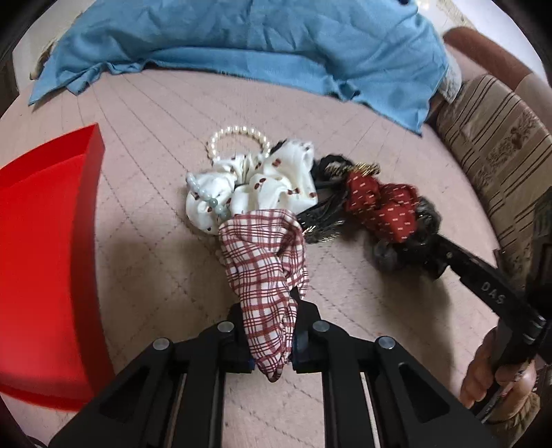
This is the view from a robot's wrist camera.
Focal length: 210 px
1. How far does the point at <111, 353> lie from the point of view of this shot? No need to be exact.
~9 centimetres.
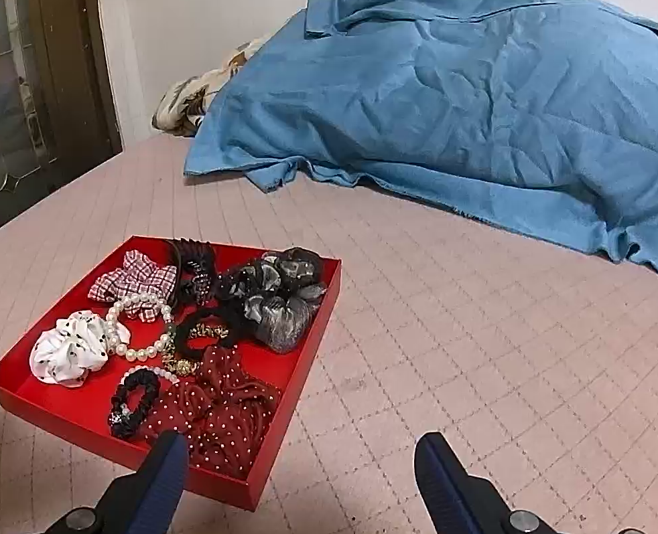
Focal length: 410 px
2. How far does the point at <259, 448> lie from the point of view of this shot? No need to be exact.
~22 centimetres.
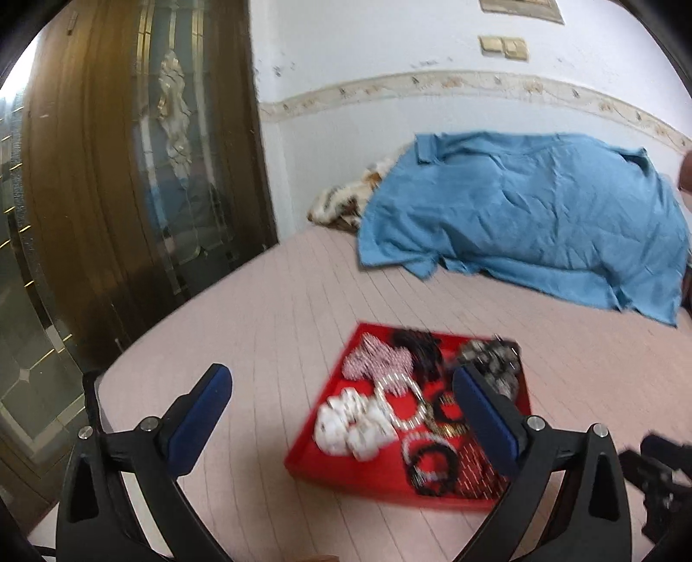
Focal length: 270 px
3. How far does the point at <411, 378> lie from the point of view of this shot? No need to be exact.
~31 centimetres.
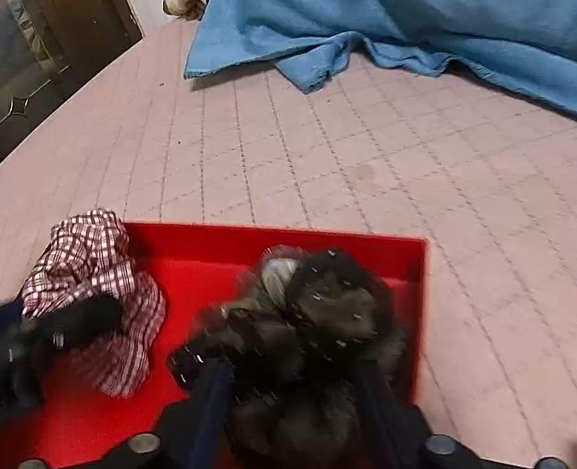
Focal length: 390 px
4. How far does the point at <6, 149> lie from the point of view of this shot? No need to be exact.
~75 centimetres.
